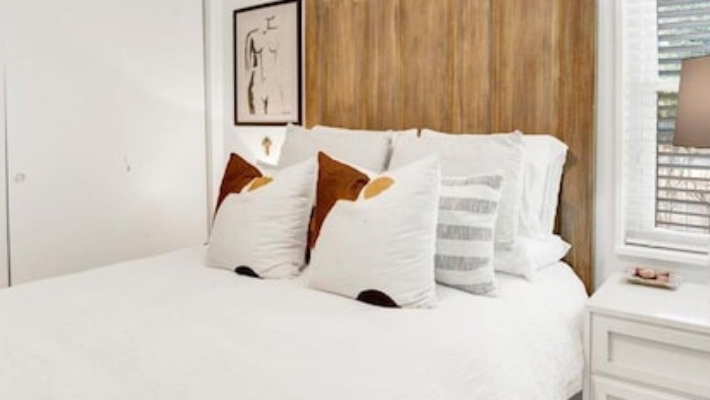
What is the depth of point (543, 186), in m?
2.283
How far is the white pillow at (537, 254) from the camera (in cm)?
212.9
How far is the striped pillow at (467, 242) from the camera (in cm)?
197.7
